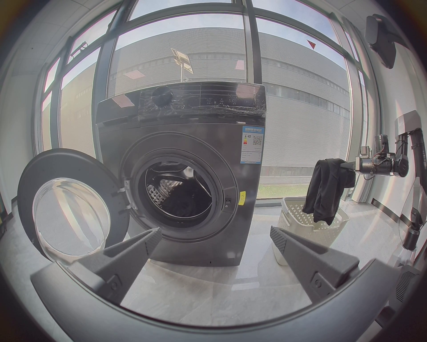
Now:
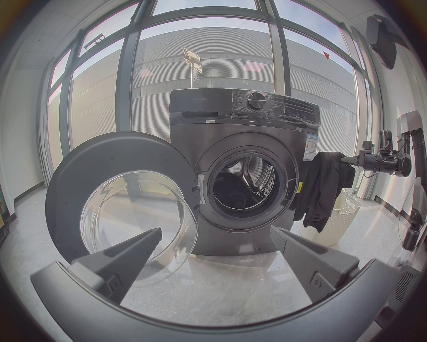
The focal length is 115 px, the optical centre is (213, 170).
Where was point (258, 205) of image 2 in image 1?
[202, 214]
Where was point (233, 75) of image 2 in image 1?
[199, 73]
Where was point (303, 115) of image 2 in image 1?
[231, 100]
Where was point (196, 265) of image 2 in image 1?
[147, 268]
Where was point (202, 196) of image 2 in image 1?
[132, 201]
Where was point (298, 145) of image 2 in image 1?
[230, 142]
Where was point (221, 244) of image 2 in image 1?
[166, 251]
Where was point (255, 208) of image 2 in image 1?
[198, 217]
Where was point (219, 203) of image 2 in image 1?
[157, 209]
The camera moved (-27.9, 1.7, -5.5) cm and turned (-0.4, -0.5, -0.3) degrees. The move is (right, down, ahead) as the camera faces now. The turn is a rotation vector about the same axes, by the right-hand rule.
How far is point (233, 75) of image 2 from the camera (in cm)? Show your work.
Same point in image 1: (199, 73)
Lens distortion: too large to triangulate
Estimated depth ~ 83.3 cm
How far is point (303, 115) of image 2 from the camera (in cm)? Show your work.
Same point in image 1: (231, 100)
Lens distortion: too large to triangulate
Estimated depth ~ 33.5 cm
